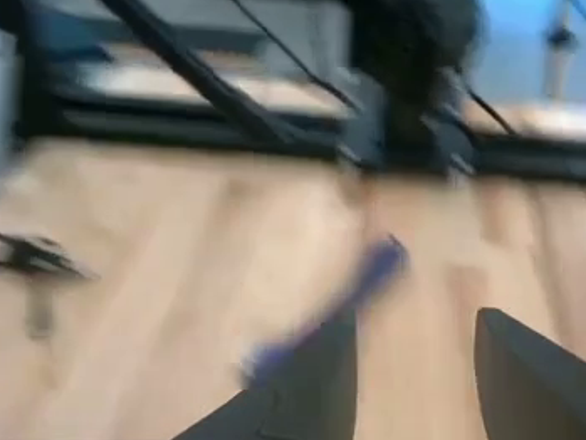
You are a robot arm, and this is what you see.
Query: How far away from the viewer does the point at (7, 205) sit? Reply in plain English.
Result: About 49.3 cm from the camera.
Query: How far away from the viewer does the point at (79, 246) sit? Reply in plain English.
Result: About 45.0 cm from the camera.
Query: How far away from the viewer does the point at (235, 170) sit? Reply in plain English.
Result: About 53.5 cm from the camera.
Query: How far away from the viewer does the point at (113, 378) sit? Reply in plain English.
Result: About 34.9 cm from the camera.
